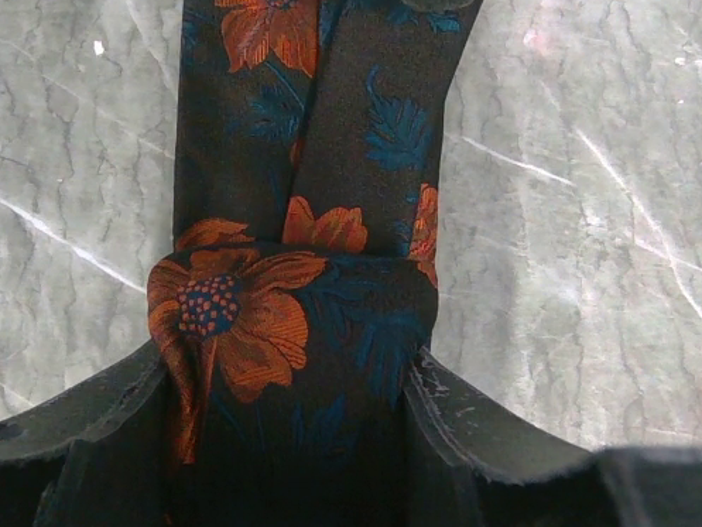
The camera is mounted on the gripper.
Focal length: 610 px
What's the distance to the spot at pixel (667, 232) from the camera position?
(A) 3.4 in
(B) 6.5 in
B

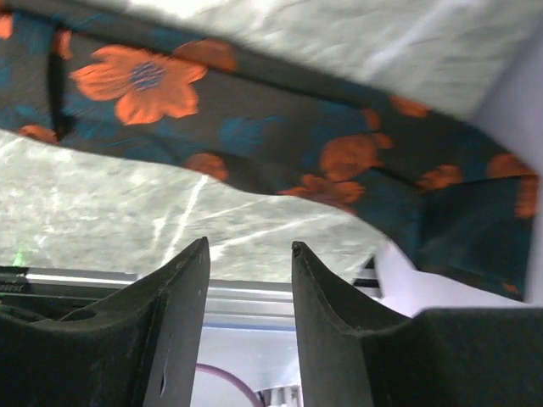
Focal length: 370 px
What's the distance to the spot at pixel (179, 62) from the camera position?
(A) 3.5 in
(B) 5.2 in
B

